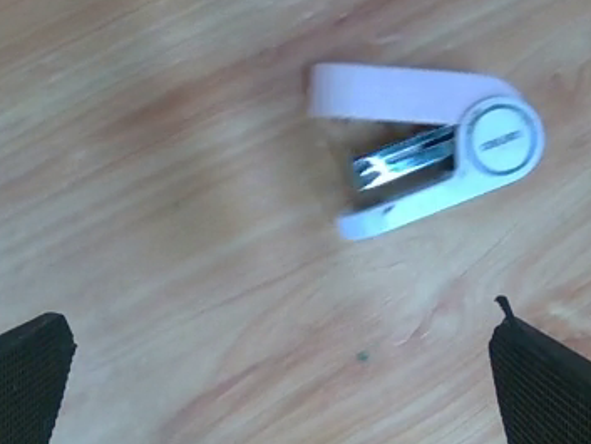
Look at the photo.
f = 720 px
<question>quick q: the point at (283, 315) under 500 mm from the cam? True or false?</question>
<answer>true</answer>
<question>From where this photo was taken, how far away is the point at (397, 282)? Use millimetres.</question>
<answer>Looks like 246 mm.</answer>
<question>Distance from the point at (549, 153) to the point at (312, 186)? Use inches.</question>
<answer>Somewhere around 3.2 in.</answer>
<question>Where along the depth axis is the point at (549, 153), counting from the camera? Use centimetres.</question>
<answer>Looks like 24.4 cm.</answer>
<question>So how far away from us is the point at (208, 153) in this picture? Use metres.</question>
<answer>Roughly 0.230 m from the viewpoint.</answer>
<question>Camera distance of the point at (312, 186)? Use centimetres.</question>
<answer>Around 23.6 cm.</answer>
